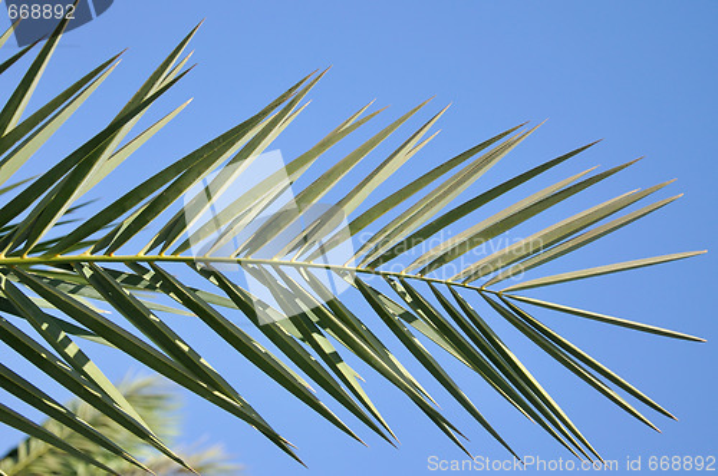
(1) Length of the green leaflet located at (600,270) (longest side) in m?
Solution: The object referred to as the green leaflet located at (600,270) is roughly 0.24 metres long.
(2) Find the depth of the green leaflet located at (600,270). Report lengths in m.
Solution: Measured from the camera, the green leaflet located at (600,270) is 1.26 metres away.
